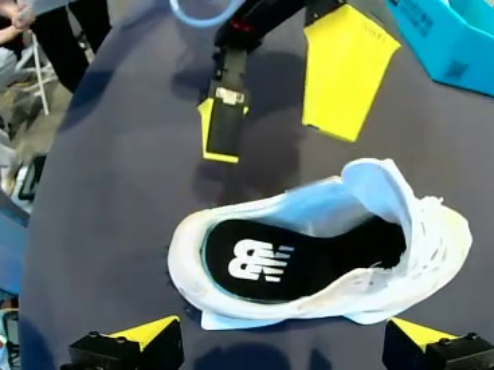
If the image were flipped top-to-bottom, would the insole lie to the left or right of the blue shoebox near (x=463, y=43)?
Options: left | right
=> left
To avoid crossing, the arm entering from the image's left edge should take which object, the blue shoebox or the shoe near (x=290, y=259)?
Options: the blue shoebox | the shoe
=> the shoe
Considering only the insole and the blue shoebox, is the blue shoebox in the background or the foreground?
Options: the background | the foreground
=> the background
